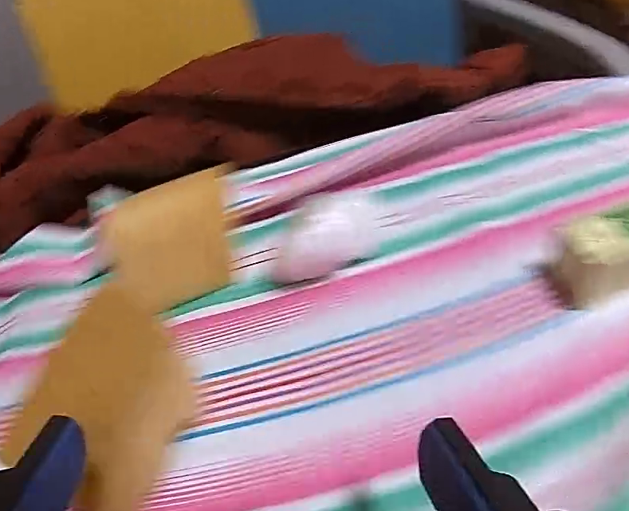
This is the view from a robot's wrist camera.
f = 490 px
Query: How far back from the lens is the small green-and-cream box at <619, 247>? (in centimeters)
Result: 19.7 centimeters or so.
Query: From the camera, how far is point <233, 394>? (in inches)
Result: Estimated at 8.1 inches.
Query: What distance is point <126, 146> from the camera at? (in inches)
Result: 17.3 inches, roughly.
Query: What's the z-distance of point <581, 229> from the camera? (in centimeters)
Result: The camera is 20.5 centimeters from point <581, 229>.
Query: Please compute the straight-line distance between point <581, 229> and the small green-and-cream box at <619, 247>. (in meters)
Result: Looks like 0.021 meters.
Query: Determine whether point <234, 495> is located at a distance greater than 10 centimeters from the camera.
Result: yes
